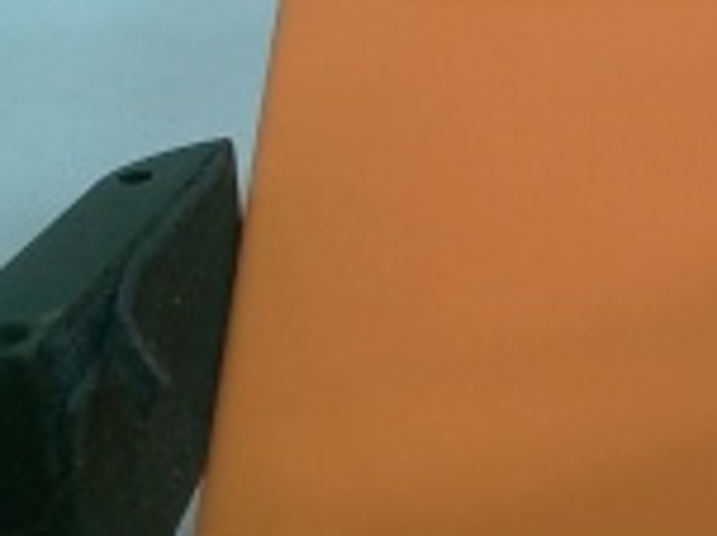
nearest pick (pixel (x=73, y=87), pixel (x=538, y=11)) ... Pixel (x=538, y=11).
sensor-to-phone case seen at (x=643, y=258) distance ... 3.2 inches.
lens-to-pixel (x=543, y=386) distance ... 3.2 inches.
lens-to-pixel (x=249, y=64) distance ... 7.8 inches.
